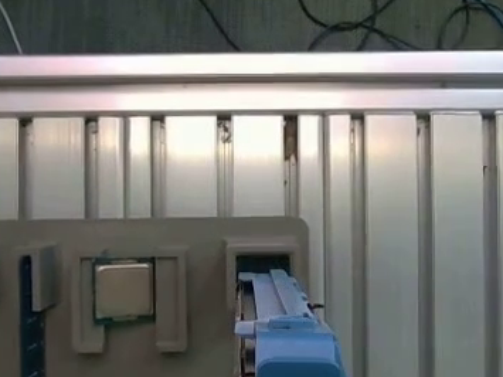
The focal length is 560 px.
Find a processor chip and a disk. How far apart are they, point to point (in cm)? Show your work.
Processor chip: pixel (125, 292), depth ≈ 31.9 cm
Disk: pixel (289, 360), depth ≈ 12.7 cm
Difference across the image ≈ 8.1 cm
Depth difference = 31.9 - 12.7 = 19.2 cm
Total distance = √(difference across the image² + depth difference²) = √(8.1² + 19.2²) = 20.8 cm
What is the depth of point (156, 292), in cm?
32.1
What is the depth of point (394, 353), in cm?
33.6
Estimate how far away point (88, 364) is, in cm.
32.6
